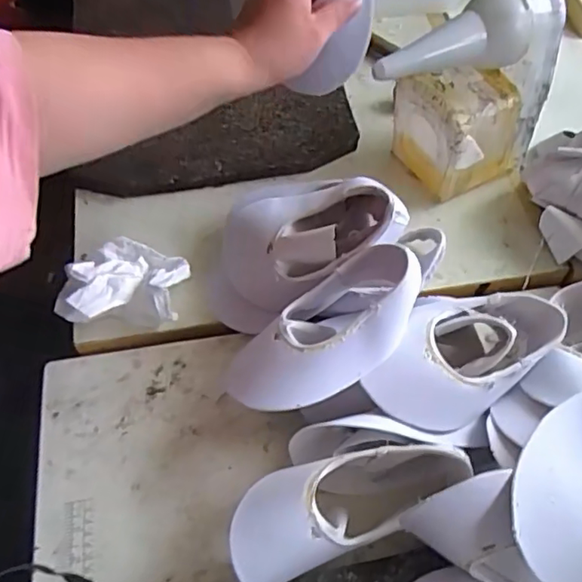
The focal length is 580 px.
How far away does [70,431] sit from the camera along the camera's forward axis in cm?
54.1

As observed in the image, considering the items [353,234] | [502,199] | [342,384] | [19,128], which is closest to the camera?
[19,128]

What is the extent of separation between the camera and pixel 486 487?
0.364 meters

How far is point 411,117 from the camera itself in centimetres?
64.0

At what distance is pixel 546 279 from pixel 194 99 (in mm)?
408

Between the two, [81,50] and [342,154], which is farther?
[342,154]

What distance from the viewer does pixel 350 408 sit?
19.00 inches

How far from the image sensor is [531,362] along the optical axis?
480 millimetres

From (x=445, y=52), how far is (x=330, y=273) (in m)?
0.237

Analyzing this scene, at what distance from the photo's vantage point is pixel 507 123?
609 millimetres

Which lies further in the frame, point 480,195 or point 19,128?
point 480,195

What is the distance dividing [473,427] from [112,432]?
0.327 metres

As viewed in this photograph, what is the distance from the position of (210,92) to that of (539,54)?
329 millimetres

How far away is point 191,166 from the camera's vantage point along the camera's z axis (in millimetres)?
694

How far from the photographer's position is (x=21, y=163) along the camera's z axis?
412 millimetres

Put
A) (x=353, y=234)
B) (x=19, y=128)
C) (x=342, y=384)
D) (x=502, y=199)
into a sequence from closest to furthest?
1. (x=19, y=128)
2. (x=342, y=384)
3. (x=353, y=234)
4. (x=502, y=199)

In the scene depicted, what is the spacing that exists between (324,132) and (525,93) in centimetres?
23.2

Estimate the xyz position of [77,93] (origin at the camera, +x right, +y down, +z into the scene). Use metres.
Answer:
(-0.145, -0.134, 0.417)

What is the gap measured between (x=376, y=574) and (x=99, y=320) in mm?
358

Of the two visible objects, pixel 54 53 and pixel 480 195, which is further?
pixel 480 195

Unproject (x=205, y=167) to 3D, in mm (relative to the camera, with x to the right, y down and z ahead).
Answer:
(-98, -141, 689)

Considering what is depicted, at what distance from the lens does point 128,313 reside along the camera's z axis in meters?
0.594

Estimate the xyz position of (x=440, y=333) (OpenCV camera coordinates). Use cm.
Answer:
(13.5, 3.9, 51.2)
